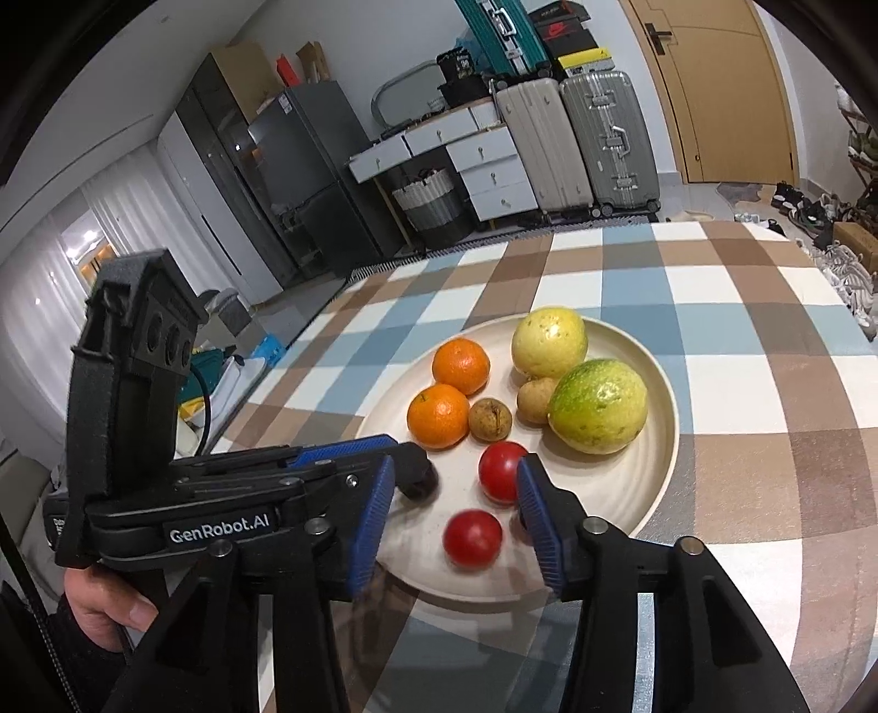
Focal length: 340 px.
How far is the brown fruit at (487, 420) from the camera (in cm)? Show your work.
True size ≈ 2.6 cm
Edges: (468, 420), (511, 420)
Size in pixels = 511 − 468 = 43 px
Distance from the camera = focal length × true size / size in pixels = 340 × 2.6 / 43 = 20.6 cm
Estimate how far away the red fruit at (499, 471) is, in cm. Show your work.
True size ≈ 3.1 cm
Edges: (493, 499), (507, 440)
Size in pixels = √((507 − 493)² + (499 − 440)²) = 61 px
Distance from the camera = focal length × true size / size in pixels = 340 × 3.1 / 61 = 17.3 cm
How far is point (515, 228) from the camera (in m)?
1.892
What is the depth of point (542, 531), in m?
0.089
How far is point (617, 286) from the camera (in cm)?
28.3
